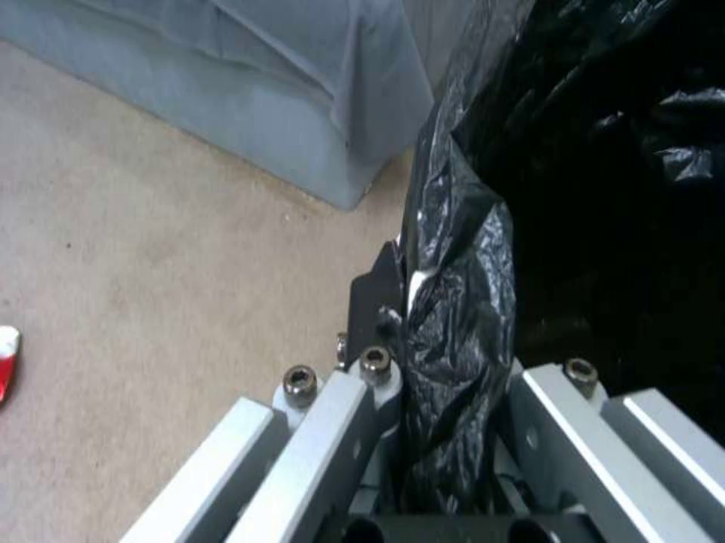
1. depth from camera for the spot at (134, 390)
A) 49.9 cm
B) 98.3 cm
A
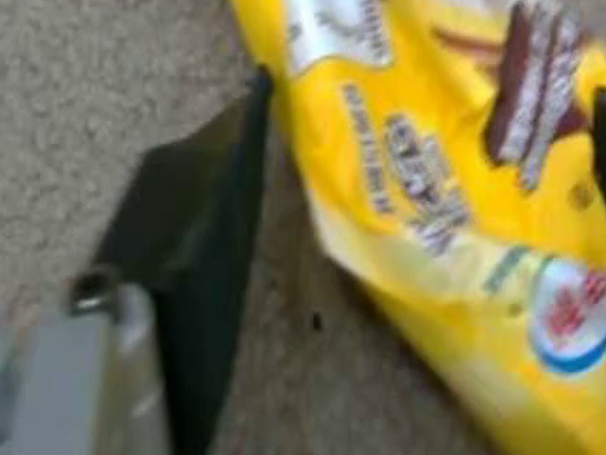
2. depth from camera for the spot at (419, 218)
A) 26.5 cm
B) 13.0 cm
B
